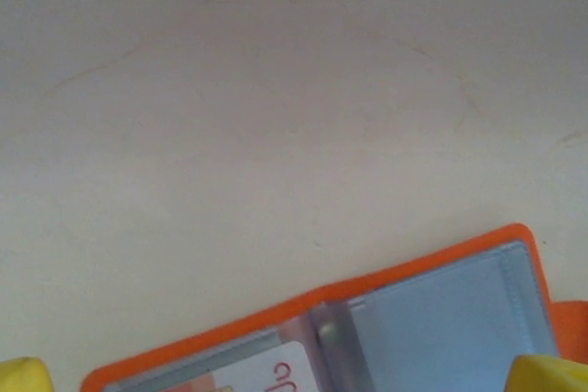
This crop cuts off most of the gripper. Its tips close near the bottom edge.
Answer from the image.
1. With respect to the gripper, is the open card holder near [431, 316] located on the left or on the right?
right
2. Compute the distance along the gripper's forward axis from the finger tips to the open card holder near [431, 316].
4.2 cm
